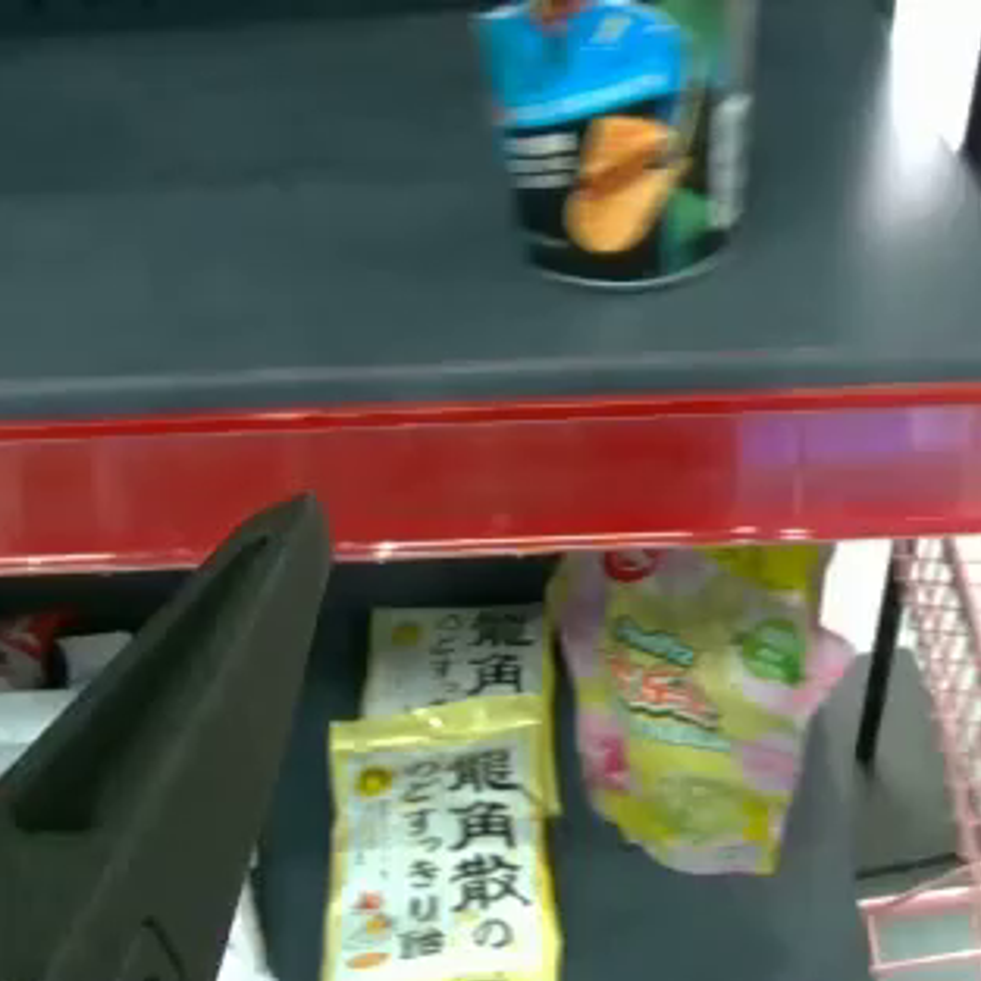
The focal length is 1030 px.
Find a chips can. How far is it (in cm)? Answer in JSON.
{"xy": [619, 73], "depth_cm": 23.3}
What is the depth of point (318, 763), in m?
0.62
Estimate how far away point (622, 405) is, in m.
0.24
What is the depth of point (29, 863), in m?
0.07
